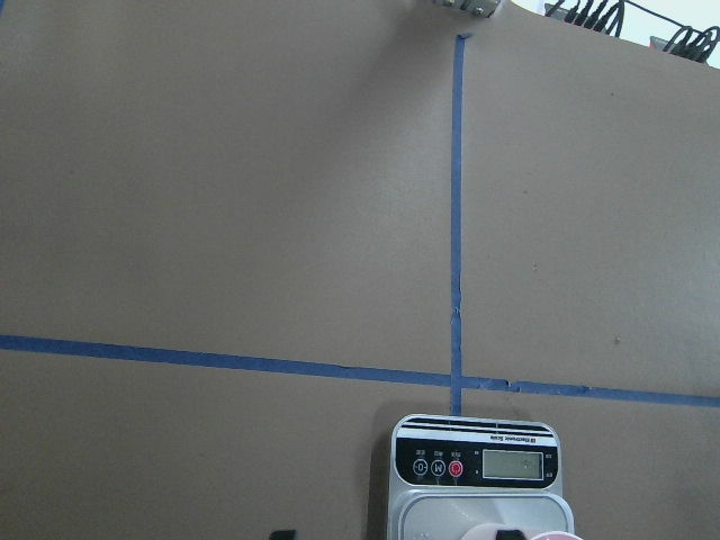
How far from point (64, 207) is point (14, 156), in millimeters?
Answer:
approximately 54 millimeters
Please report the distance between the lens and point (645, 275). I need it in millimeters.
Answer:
approximately 526 millimeters
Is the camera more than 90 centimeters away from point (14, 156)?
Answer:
no
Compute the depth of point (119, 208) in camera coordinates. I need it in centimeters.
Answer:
approximately 40.2 centimeters
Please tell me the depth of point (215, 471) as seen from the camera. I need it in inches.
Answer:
approximately 14.8 inches
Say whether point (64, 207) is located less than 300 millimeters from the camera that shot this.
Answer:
no
